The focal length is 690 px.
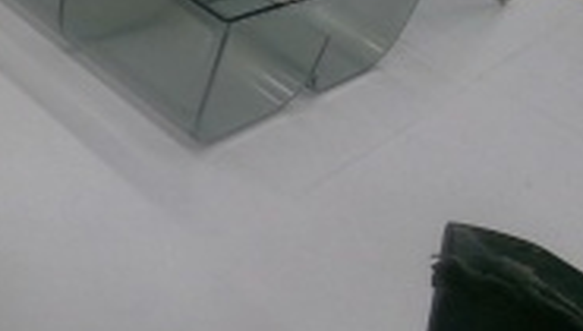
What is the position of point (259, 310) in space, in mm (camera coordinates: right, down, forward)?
(-8, 35, 167)

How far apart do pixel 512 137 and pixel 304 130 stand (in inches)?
3.43

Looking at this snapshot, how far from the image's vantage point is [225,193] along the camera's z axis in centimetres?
19.7

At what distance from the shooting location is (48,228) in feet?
0.54

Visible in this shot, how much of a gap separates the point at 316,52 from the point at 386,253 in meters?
0.07

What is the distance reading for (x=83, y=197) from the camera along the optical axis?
17.6 cm

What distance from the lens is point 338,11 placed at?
225mm

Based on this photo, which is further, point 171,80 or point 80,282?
point 171,80

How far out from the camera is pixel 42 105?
199 mm

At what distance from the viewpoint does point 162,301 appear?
0.16 m

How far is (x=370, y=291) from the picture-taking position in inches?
7.35

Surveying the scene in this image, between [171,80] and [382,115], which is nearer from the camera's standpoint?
[171,80]

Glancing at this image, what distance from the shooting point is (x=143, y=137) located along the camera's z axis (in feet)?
0.67

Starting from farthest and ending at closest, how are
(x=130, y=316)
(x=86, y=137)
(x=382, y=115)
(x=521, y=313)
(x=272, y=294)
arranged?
(x=382, y=115)
(x=86, y=137)
(x=272, y=294)
(x=130, y=316)
(x=521, y=313)

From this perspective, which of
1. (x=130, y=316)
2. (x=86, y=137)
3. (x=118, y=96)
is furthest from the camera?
(x=118, y=96)

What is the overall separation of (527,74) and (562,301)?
0.26m

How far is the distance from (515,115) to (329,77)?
84 millimetres

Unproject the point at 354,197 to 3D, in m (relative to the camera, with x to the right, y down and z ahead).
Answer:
(0.018, 0.010, 0.217)

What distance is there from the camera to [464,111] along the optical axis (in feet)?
0.92

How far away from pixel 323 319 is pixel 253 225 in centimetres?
3.4

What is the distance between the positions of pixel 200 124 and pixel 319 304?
62 millimetres

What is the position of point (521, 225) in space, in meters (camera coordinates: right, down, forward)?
(0.070, 0.020, 0.235)

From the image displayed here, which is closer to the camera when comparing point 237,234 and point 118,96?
point 237,234
